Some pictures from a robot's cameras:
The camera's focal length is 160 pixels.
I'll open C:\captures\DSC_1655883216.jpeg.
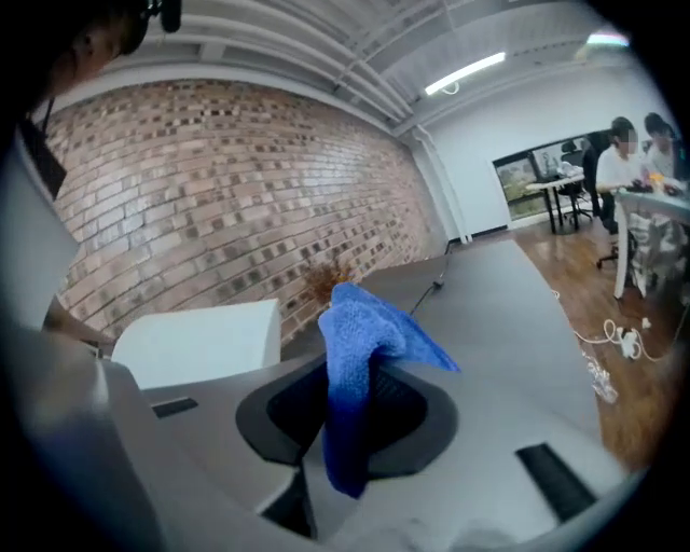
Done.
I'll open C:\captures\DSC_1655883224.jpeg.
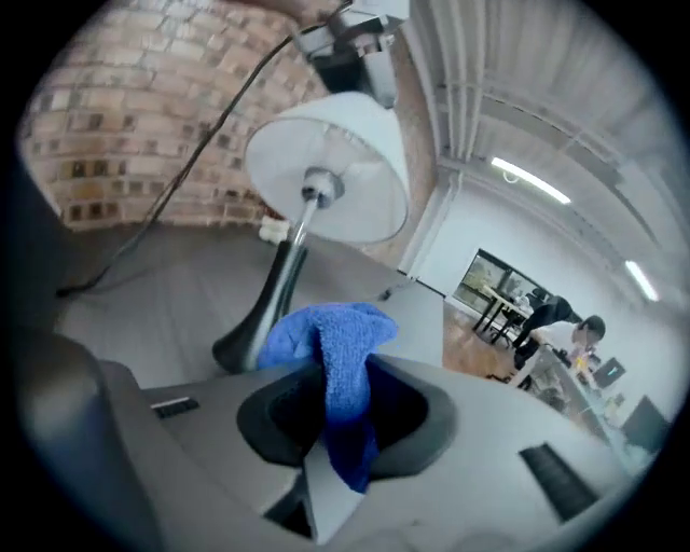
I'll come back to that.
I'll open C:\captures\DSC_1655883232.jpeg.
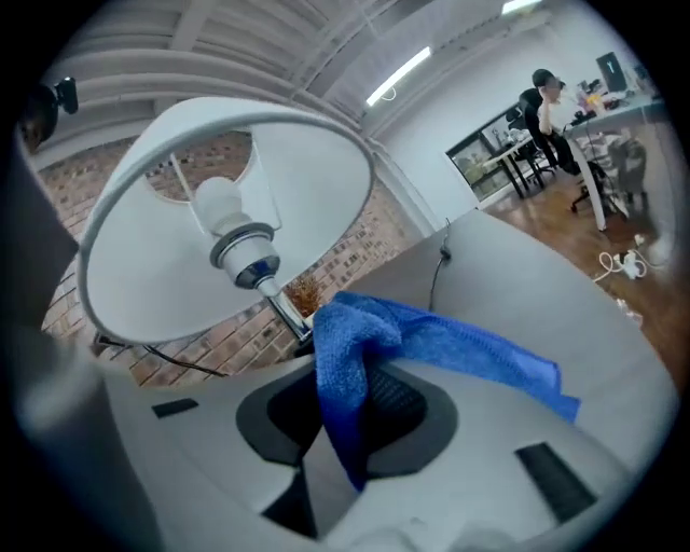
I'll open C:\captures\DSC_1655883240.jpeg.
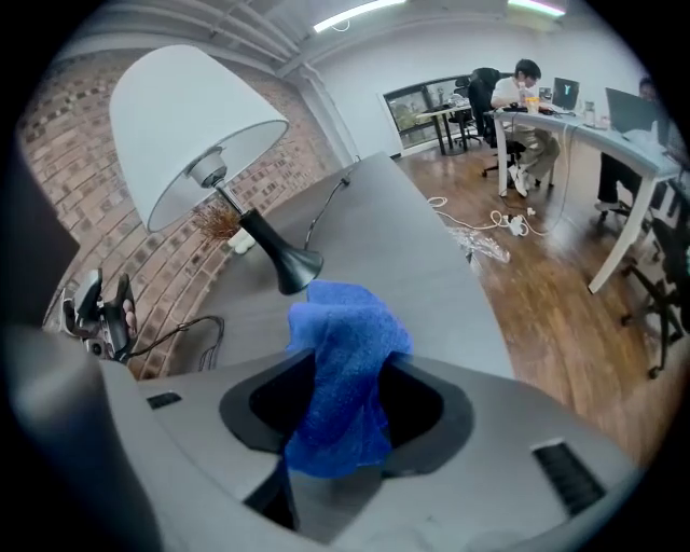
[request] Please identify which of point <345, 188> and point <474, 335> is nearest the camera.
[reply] Point <474, 335>
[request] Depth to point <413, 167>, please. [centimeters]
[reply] Around 233.9 cm
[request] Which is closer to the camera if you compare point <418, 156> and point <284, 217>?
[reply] Point <284, 217>
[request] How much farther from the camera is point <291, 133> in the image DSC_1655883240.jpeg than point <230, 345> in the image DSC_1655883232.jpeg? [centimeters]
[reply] 104.5 cm
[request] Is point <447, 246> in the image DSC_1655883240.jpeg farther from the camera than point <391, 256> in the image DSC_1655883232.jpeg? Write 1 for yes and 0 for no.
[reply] 0
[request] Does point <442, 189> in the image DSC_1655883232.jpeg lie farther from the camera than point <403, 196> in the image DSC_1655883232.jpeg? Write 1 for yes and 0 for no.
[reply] 0
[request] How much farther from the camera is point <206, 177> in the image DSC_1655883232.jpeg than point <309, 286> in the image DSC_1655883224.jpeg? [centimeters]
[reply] 27.5 cm
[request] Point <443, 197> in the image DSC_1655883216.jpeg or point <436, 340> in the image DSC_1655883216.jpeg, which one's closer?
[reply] Point <436, 340> in the image DSC_1655883216.jpeg
